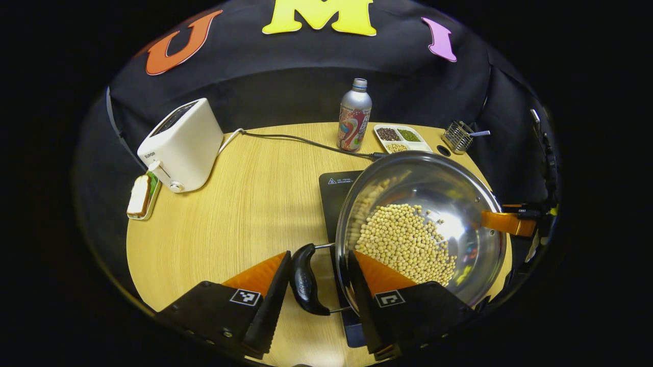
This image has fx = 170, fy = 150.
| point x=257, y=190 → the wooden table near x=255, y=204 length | 33 millimeters. |
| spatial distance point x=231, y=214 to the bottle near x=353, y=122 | 318 millimeters. |
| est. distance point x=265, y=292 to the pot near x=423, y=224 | 234 millimeters. |
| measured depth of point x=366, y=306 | 65 millimeters. |
